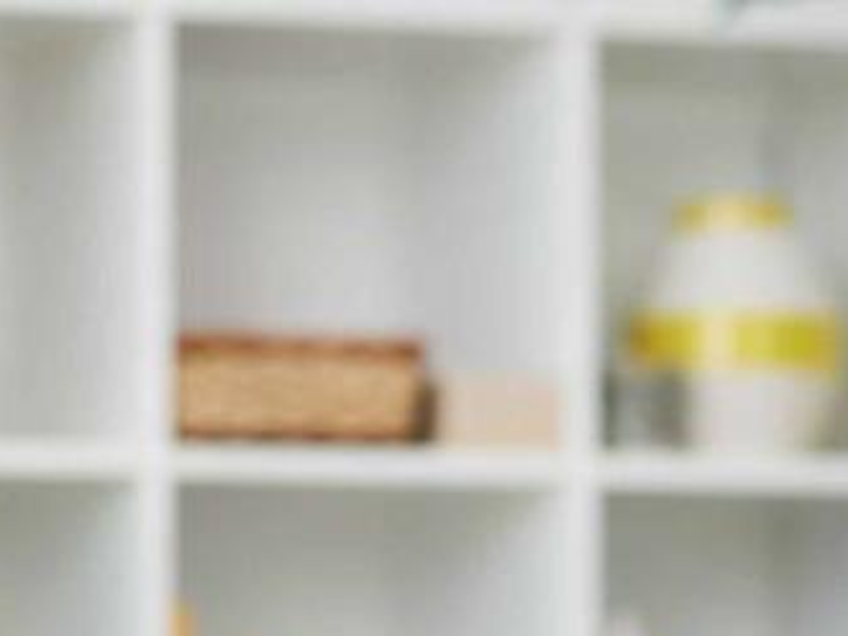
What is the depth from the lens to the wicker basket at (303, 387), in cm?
558.4
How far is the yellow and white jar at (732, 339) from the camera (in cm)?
581.9
